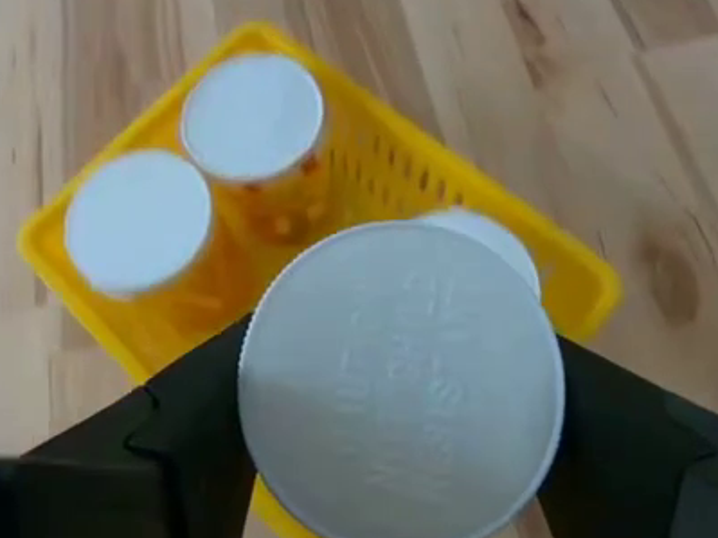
A person stands in front of the camera, facing it. Which of their hands, right or left, is farther from the round white cap @ (139, 220)?
a. right
b. left
Answer:
b
If the robot was trying to centre the round white cap @ (139, 220), did its aim overshoot to the right?
a. yes
b. no
Answer:
a
